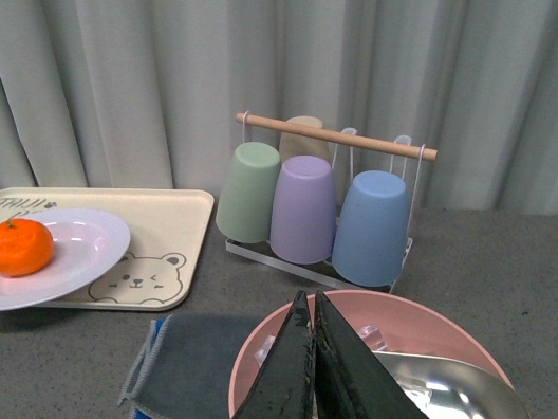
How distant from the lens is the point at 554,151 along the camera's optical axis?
65.0 centimetres

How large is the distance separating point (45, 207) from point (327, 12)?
52.8 cm

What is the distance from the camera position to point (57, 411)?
1.238 feet

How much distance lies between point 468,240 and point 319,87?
0.31 m

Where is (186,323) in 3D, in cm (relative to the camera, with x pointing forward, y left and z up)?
(44.4, 9.8, -12.1)

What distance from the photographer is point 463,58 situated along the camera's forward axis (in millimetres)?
618

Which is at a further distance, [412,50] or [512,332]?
[412,50]

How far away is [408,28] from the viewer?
575 mm

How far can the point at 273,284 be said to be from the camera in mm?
533

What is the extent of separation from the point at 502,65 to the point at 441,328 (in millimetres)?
423

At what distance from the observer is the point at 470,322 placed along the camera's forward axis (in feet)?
1.58

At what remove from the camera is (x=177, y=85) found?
0.62 meters

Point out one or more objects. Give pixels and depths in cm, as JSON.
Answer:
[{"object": "pink bowl", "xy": [433, 333], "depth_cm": 35.4}, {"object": "plate", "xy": [86, 251], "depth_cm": 56.2}, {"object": "orange", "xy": [18, 247], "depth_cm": 49.9}]

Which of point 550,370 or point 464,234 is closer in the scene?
point 550,370

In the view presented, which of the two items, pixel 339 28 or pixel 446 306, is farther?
pixel 339 28

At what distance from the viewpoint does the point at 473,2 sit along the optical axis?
1.900 ft

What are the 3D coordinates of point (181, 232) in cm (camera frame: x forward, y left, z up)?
(62.0, 14.5, -3.4)

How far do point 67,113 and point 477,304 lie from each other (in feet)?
2.10
